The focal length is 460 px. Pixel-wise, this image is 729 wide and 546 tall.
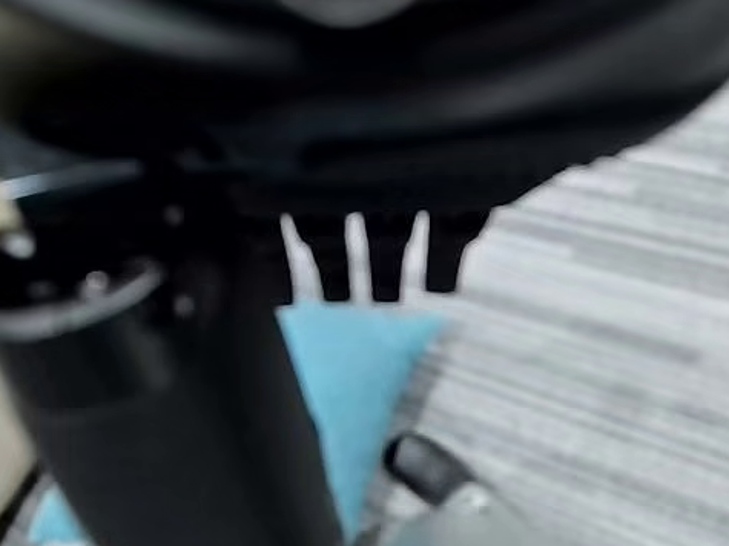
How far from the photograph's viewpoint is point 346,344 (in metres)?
0.559

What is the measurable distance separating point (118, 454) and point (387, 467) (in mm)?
511

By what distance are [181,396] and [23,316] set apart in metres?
0.020

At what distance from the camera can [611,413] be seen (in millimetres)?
536

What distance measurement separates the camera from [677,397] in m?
0.526

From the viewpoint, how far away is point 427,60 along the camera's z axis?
4.6 cm

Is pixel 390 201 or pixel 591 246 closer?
pixel 390 201

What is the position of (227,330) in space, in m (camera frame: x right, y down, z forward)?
(-0.019, 0.008, 0.065)

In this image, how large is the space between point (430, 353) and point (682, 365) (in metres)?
0.302

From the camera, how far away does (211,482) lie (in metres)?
0.069

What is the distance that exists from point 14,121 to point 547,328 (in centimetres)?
61.3

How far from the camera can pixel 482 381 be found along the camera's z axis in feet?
1.926

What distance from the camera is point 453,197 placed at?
6.7 centimetres

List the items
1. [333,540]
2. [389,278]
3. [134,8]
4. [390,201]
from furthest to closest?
1. [389,278]
2. [333,540]
3. [390,201]
4. [134,8]

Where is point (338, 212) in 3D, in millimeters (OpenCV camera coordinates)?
(-4, -9, 72)

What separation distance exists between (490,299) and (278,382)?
1.912ft

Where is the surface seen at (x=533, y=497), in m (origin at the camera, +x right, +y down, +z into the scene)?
(0.198, 0.263, 0.522)

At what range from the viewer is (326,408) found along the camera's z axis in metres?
0.531

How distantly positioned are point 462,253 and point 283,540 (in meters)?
0.088

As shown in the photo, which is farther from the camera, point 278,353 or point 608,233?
point 608,233

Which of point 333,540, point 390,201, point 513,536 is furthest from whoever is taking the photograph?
point 513,536

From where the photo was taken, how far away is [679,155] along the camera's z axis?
0.644 m

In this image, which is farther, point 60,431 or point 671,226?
point 671,226
